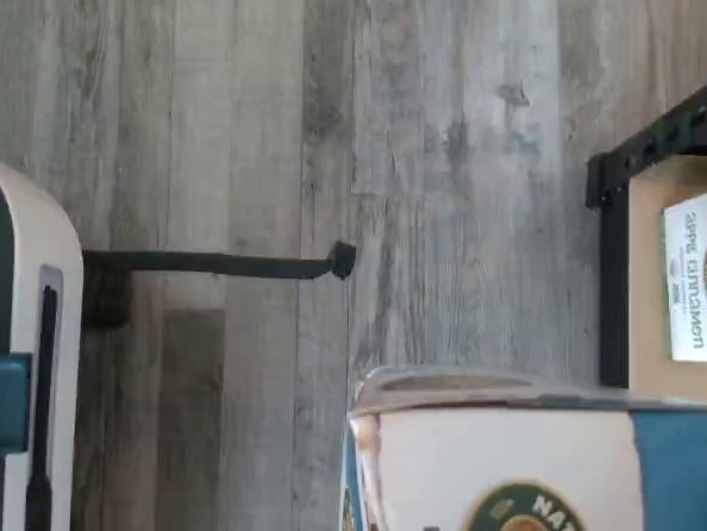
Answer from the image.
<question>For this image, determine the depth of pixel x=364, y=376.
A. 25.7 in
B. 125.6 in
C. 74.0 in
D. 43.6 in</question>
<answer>A. 25.7 in</answer>
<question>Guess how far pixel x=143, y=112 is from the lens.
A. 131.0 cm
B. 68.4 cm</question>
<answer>B. 68.4 cm</answer>
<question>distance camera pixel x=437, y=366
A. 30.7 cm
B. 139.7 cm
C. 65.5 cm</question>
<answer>C. 65.5 cm</answer>
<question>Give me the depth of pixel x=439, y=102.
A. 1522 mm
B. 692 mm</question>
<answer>B. 692 mm</answer>
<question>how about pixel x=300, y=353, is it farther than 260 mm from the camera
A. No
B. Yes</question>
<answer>B. Yes</answer>
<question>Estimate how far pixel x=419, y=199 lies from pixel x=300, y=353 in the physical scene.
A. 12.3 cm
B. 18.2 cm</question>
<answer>B. 18.2 cm</answer>
